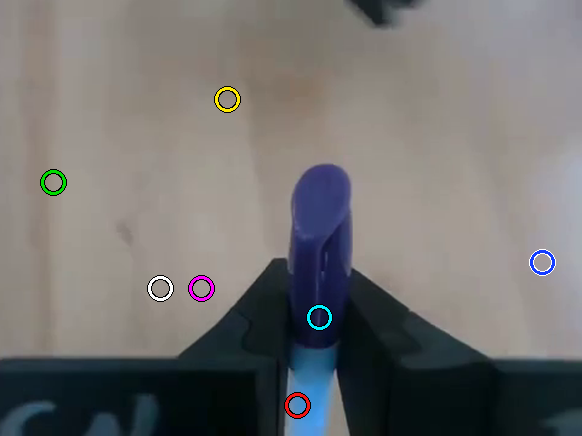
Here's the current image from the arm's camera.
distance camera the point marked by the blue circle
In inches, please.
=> 9
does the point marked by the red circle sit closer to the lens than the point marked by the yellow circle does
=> yes
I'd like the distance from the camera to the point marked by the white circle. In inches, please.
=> 7
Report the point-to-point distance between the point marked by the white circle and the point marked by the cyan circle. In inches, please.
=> 4
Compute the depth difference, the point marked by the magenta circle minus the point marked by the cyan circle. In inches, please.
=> 4
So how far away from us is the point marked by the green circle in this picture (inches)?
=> 7
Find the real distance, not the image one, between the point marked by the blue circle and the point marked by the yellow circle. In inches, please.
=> 8
